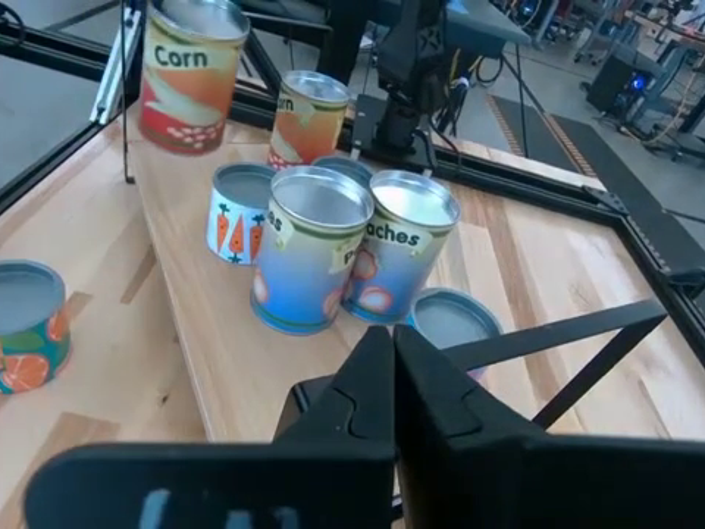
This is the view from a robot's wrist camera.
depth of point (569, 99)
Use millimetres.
4792 mm from the camera.
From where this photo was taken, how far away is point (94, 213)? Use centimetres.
That's 44.6 cm.
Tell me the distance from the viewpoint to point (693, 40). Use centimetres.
Close to 422.7 cm.
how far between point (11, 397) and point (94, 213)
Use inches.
roughly 8.1 in
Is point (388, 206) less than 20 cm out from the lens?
No.
